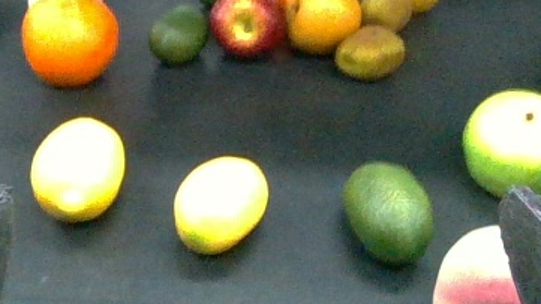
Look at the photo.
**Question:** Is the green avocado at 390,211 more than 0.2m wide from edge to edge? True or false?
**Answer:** false

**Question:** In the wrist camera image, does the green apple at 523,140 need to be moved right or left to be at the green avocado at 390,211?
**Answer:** left

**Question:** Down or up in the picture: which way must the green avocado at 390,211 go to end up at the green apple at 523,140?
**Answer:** up

